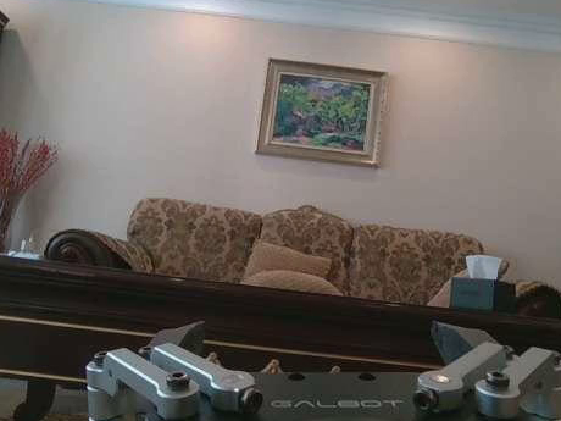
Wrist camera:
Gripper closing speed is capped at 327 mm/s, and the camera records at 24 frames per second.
At what distance from the camera does the dark tissue box near (476, 288) appear? Use metres. A rough figure will do. Just the number.
Answer:
1.2
camera to the surface at (296, 317) distance pls
Use metres. A rough figure will do. Just the number.
Answer:
0.8
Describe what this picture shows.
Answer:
A patterned sofa stands against a pale wall under a framed landscape painting, with a dark piece of furniture, a tissue box and a robot gripper in front.
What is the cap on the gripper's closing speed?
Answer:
327 mm/s
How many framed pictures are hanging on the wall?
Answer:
One
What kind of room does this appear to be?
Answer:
A living room
What's the depth of the spot near (278, 306) in this frame? Use metres. A rough figure will do. Just the number.
Answer:
0.8
